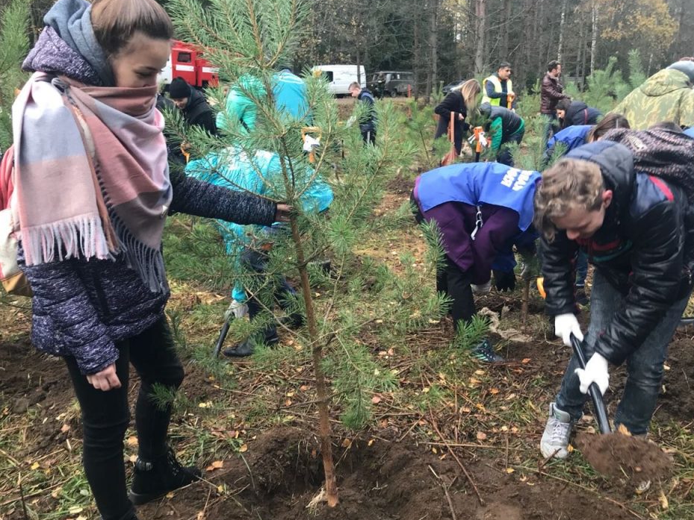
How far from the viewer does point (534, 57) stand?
980 inches

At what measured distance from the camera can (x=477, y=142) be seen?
455 cm

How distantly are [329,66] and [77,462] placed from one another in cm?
2256

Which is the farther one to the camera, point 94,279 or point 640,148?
point 640,148

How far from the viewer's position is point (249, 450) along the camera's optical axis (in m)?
2.37

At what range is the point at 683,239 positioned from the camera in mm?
1905

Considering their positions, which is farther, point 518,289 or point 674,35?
point 674,35

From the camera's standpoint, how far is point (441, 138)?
19.4 ft

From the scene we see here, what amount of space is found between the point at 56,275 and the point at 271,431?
147 centimetres

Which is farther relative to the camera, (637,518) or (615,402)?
(615,402)

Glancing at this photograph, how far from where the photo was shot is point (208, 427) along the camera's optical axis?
257 cm

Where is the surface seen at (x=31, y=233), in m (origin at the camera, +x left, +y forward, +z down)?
(0.74, 1.22, -0.06)

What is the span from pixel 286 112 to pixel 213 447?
165 centimetres

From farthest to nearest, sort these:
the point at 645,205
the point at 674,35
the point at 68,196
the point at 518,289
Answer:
the point at 674,35 → the point at 518,289 → the point at 645,205 → the point at 68,196

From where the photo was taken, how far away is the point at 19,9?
2.91 m

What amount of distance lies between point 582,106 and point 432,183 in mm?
4202

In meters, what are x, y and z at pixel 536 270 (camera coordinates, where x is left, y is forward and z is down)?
(-1.15, 3.16, 0.06)

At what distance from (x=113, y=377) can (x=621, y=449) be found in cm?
160

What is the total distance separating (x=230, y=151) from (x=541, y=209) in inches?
42.2

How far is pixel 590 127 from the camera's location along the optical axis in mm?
3678

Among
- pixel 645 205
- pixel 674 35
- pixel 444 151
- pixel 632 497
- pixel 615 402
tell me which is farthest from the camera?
pixel 674 35

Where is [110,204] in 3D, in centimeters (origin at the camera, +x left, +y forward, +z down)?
(62, 138, -15)

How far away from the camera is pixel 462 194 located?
2844 mm
